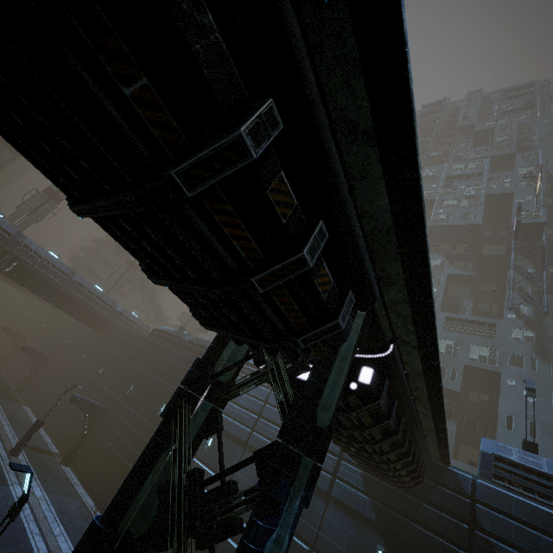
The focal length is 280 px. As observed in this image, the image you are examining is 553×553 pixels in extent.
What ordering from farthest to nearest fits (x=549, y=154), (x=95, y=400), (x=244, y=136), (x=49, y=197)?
(x=549, y=154)
(x=49, y=197)
(x=95, y=400)
(x=244, y=136)

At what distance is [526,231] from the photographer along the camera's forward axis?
3319 cm

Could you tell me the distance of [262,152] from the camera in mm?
2490

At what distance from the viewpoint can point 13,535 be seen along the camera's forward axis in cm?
1357

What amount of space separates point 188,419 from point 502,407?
30773mm

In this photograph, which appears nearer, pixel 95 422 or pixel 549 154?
pixel 95 422

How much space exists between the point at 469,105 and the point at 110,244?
7928 centimetres

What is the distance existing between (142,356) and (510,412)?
3529 cm

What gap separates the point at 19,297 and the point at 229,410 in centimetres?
6630

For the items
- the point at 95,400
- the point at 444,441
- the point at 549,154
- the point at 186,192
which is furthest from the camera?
the point at 549,154

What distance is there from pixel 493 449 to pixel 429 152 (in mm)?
56404

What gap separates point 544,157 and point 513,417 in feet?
115

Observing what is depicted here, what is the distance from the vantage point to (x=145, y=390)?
1006 inches

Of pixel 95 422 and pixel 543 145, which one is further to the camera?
pixel 543 145

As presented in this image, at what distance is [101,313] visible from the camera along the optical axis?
32.8m

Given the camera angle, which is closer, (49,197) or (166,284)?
(166,284)

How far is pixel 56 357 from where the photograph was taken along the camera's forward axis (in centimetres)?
3628

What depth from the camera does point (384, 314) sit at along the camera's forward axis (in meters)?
5.87

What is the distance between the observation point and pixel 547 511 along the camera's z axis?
1114 centimetres

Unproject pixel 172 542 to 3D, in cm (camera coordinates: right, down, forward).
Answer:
(-155, 395, 411)

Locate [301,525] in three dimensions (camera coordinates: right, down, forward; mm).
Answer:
(1322, 12925, 14336)

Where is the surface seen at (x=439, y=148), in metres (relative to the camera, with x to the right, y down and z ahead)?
(32.09, -25.28, 54.47)

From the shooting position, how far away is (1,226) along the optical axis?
84.4 ft
